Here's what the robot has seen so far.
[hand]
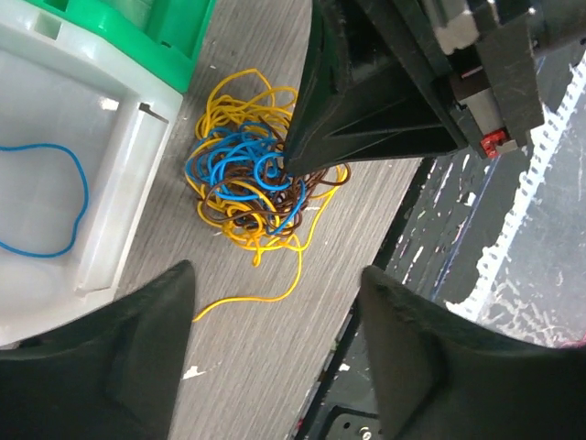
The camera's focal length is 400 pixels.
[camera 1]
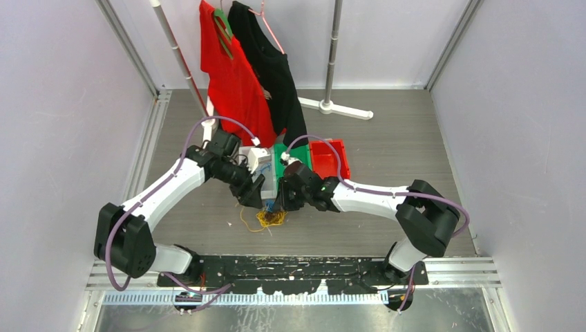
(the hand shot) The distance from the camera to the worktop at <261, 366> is 0.289 m.
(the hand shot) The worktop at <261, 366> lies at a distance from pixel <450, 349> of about 0.241 m.
